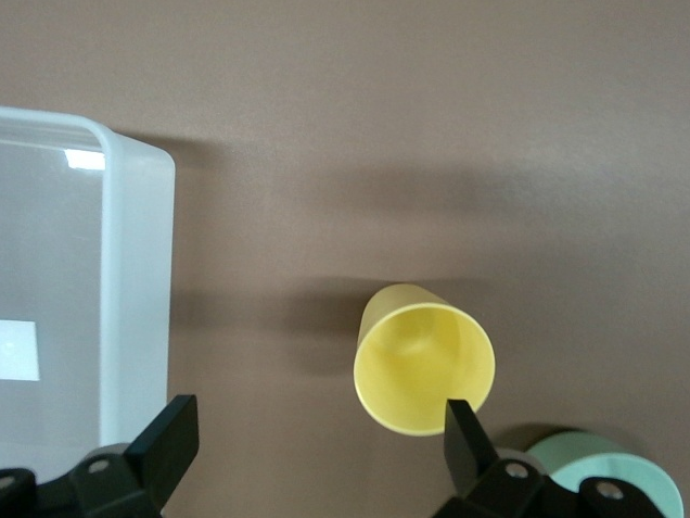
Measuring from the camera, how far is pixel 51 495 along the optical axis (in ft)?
0.33

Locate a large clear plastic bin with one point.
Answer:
[64, 312]

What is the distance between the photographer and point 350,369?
0.31m

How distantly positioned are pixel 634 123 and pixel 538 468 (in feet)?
0.90

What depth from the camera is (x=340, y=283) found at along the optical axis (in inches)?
11.79

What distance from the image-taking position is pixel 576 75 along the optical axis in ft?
0.91

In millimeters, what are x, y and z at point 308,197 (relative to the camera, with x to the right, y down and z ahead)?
(-25, -42, 287)

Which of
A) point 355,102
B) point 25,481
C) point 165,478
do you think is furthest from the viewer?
point 355,102

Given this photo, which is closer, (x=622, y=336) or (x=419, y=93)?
(x=419, y=93)

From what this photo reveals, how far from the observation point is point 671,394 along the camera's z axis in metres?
0.33

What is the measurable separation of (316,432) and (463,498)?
25.4cm

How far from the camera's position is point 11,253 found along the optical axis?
0.942 ft

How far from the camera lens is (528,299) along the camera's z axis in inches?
12.04

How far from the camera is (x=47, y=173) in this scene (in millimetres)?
278

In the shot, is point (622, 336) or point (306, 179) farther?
point (622, 336)

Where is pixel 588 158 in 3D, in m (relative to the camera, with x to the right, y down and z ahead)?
(0.168, -0.070, 0.287)

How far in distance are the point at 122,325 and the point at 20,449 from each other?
0.20m

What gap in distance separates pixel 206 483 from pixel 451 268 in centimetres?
25.3
